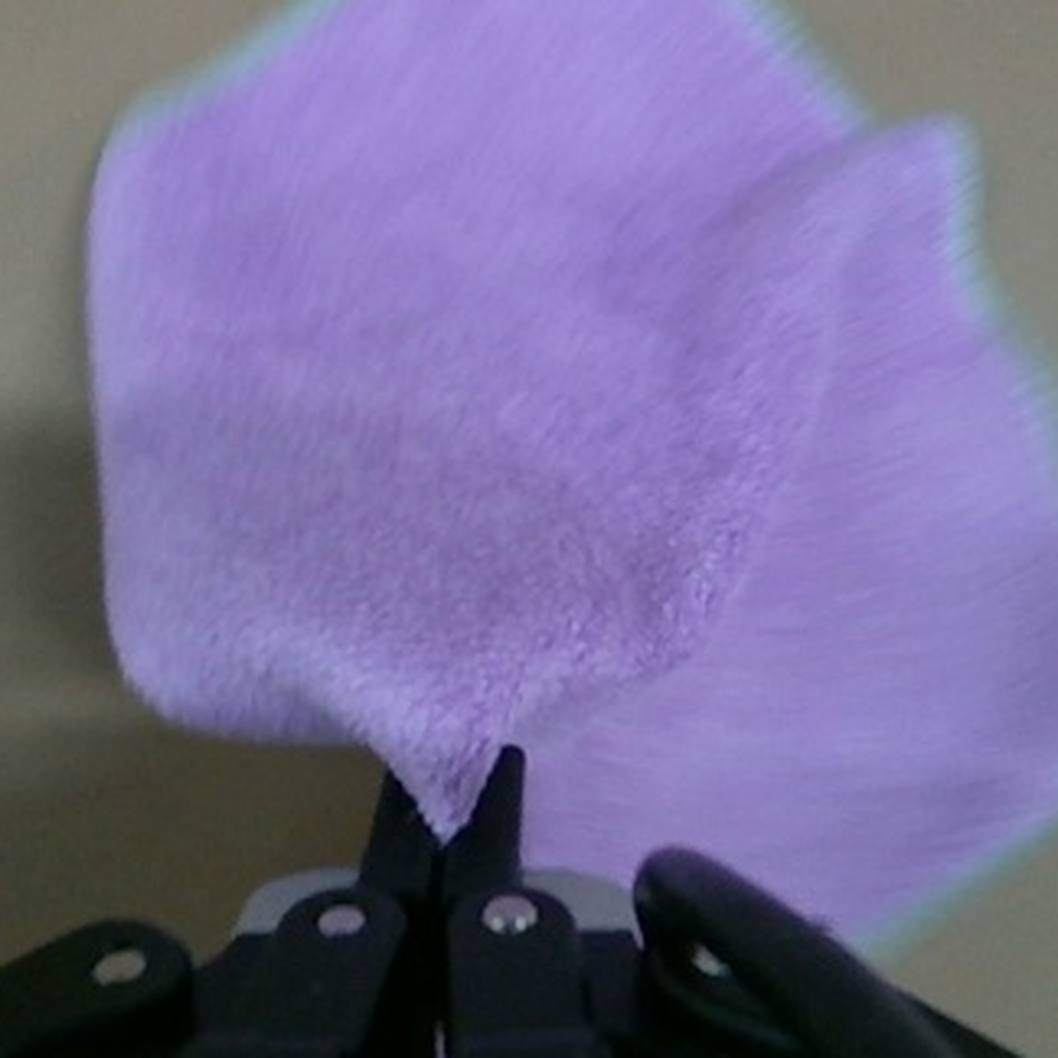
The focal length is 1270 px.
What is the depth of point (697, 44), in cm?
23.8
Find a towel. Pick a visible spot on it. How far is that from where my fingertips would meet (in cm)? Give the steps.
Where the fingertips would meet: pixel (453, 805), depth ≈ 16.4 cm
Towel: pixel (569, 396), depth ≈ 20.8 cm
Ahead = object depth − fingertip depth = 20.8 − 16.4 = 4.4 cm
Right of the fingertips ≈ 1.6 cm
Down from the fingertips ≈ -5.1 cm
Distance = √(ahead² + right² + down²) = √(4.4² + 1.6² + (-5.1)²) = 6.9 cm
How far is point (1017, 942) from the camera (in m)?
0.225
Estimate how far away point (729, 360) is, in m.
0.217
